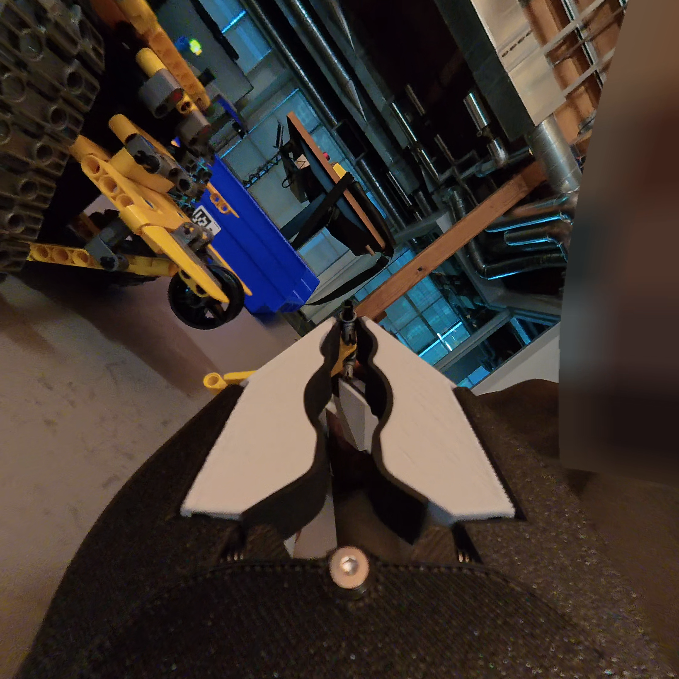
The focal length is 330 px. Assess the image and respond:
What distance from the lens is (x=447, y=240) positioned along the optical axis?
115.23 inches

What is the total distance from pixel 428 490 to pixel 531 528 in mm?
19

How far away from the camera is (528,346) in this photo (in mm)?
3018

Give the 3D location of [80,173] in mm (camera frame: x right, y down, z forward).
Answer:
(-114, -73, 158)

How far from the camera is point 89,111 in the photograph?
13.4 cm

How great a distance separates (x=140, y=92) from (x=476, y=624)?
0.185 m

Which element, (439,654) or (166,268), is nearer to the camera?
(439,654)

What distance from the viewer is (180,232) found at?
5.99 inches

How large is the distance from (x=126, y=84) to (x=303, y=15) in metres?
5.914

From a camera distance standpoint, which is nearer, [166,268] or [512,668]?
[512,668]

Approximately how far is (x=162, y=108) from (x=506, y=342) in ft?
17.516

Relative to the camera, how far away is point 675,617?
16.6cm

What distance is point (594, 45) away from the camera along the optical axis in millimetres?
2425

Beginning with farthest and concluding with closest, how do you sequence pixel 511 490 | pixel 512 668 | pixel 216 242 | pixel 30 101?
pixel 216 242 > pixel 30 101 > pixel 511 490 > pixel 512 668

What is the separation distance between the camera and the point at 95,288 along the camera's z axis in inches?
8.28

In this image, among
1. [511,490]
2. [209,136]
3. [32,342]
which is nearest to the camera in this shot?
[511,490]

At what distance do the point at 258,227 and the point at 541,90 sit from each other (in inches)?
108.01

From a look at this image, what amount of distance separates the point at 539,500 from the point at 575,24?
337.2 cm

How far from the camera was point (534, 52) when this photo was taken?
2200 mm

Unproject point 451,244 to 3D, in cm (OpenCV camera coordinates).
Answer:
(99.0, -82.6, 292.9)

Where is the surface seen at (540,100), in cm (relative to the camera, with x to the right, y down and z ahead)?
(134.9, -159.1, 225.2)

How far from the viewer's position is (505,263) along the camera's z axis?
368.7 centimetres

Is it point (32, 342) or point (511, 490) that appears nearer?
point (511, 490)
